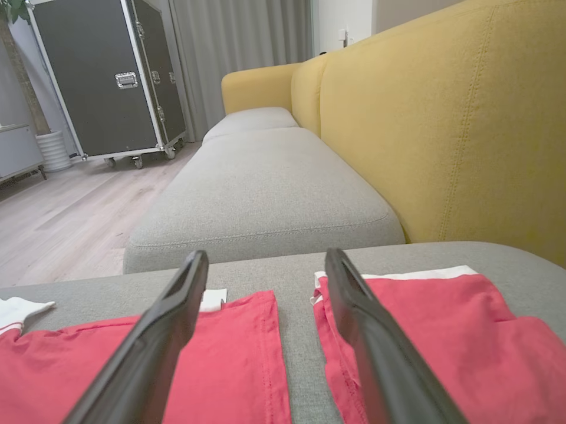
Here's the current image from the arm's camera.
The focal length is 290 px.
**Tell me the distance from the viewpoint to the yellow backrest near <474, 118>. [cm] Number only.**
44.3

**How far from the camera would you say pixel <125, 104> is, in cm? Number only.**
227.1

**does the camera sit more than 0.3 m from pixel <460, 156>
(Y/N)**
Y

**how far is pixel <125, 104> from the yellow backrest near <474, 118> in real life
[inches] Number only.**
97.9

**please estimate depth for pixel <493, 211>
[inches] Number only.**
19.1

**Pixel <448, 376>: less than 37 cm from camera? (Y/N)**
Y

